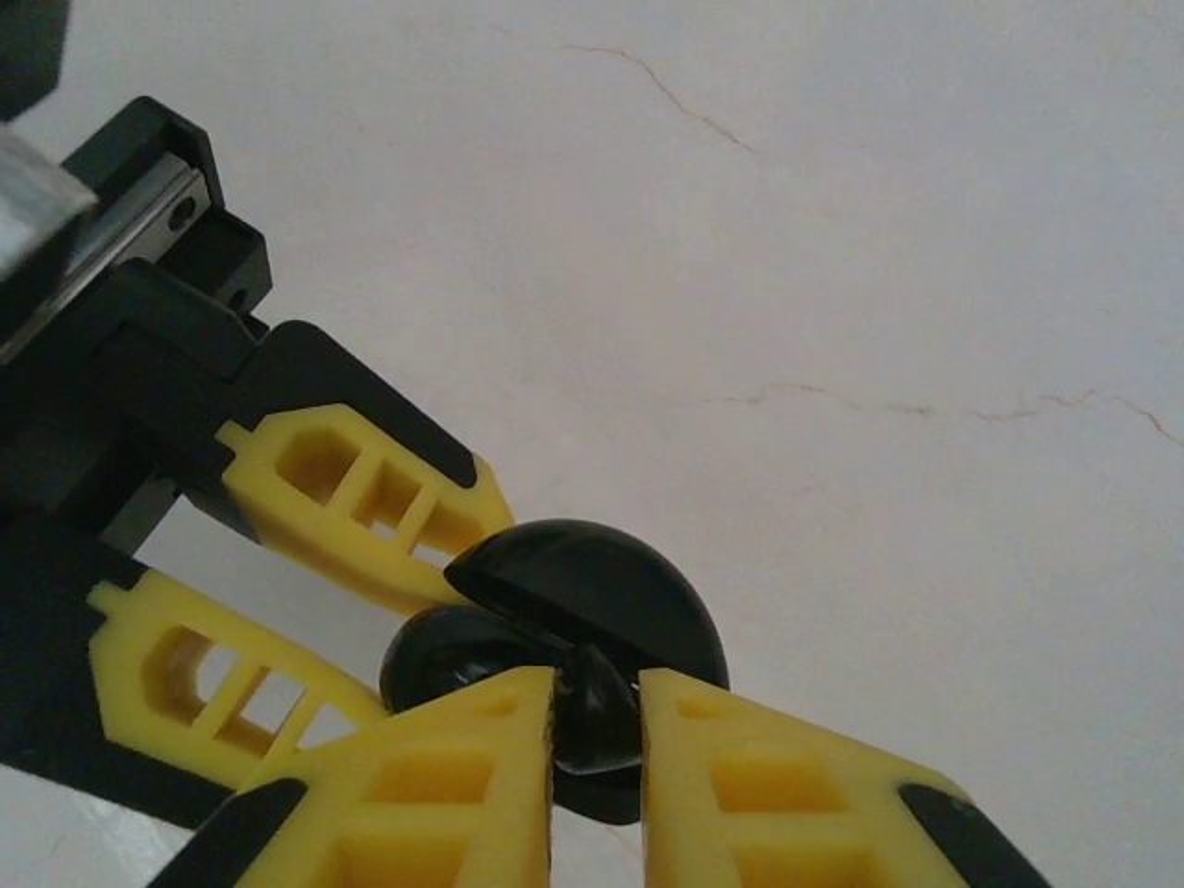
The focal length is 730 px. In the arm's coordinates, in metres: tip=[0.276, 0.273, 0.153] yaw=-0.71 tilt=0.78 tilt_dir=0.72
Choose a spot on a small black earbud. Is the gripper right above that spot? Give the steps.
Small black earbud: pixel (592, 700)
Going straight down, the gripper lands at: (597, 703)
Gap right in the picture ≈ -0.001 m
Gap up in the picture ≈ 0.001 m
Picture right, in the arm's axes = (cos(yaw), sin(yaw)) = (cos(-0.71), sin(-0.71)) = (0.758, -0.652)
Picture up, in the arm's axes = (-sin(yaw), cos(yaw)) = (0.652, 0.758)
Move = gap right × picture right + gap up × picture up = -0.001 × (0.758, -0.652) + 0.001 × (0.652, 0.758) = (0.000, 0.001) m
Target = tip + move = (0.276, 0.273) + (0.000, 0.001) = (0.276, 0.274) m
Distance to move = √(0.000² + 0.001²) = 0.001 m
Lined up (within 0.02 m)? 0.001 < 0.02, so yes
